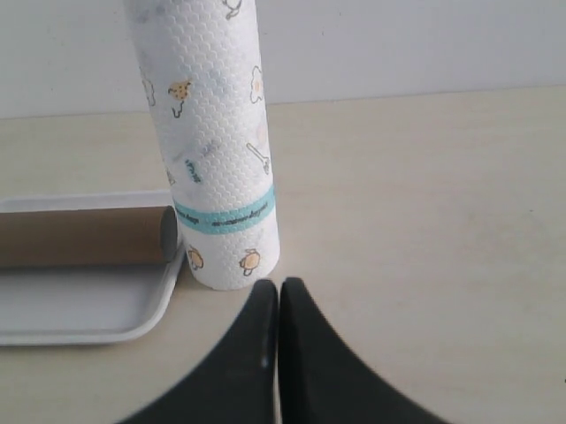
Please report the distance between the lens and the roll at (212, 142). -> Approx. 29.2 centimeters.
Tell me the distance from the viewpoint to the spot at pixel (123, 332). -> Approx. 32.7 centimeters.
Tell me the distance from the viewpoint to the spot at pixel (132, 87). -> Approx. 68.3 centimeters.
